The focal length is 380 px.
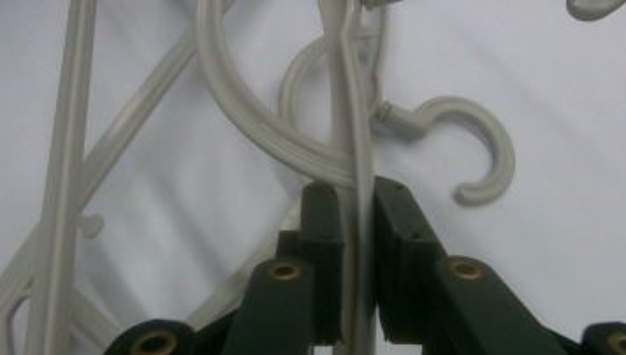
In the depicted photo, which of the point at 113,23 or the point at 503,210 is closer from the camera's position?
the point at 503,210

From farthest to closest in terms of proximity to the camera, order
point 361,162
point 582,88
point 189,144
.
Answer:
1. point 582,88
2. point 189,144
3. point 361,162

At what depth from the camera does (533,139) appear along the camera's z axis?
22.7 centimetres

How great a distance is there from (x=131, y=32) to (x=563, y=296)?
0.274 meters

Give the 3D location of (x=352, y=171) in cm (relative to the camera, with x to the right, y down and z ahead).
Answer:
(1.0, -0.2, 9.9)

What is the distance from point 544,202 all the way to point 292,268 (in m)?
0.188

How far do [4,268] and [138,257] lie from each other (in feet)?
0.174

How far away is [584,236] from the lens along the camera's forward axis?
200 millimetres

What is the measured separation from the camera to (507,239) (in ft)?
0.636

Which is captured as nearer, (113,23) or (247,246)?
(247,246)

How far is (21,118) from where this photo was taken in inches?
7.56

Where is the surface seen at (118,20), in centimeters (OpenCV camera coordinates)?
(-11.7, -9.4, 23.0)

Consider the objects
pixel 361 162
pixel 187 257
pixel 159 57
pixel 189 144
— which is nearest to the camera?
pixel 361 162

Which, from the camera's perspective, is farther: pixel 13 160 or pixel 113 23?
pixel 113 23

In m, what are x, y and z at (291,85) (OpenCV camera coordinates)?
(-0.012, -0.050, 0.208)

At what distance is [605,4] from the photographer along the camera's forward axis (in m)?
0.118

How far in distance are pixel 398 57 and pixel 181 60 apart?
0.433 feet

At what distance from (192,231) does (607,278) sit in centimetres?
20.7

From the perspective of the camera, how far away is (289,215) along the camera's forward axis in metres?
0.183

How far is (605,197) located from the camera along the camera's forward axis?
0.213 meters

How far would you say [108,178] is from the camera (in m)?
0.183

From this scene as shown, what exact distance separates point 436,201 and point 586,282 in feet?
0.273

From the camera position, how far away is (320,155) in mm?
99
